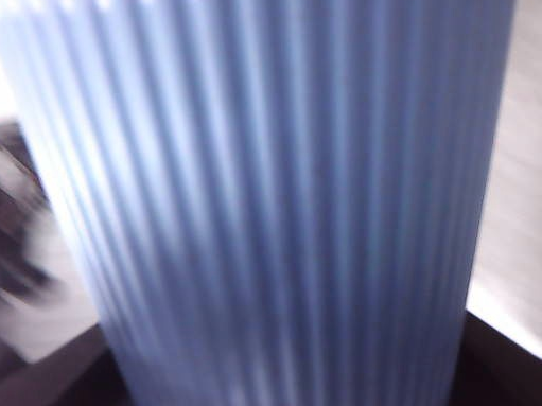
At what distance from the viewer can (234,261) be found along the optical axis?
0.200 ft

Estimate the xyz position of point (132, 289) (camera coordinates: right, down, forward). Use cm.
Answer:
(-1.9, 1.2, 6.8)

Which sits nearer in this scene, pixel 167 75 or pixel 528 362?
pixel 167 75

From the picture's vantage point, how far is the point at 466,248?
72mm

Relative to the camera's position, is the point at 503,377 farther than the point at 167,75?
Yes

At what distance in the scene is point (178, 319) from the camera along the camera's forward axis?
0.221 feet

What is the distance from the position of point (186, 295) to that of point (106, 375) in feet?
0.094

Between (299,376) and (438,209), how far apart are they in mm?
30

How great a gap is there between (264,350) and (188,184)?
2.6 cm

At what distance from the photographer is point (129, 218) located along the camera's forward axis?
62mm

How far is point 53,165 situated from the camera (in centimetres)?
6.5

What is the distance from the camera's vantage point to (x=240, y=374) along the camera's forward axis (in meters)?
0.069

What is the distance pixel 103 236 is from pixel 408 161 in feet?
0.135

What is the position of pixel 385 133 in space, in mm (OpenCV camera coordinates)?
(13, -8, 55)

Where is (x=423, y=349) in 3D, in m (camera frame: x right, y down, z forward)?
(0.023, 0.022, 0.073)

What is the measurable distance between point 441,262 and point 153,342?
0.043 m

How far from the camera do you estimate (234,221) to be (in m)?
0.059

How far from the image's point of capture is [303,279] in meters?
0.062

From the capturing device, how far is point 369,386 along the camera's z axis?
7.1 centimetres

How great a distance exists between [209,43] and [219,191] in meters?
0.017
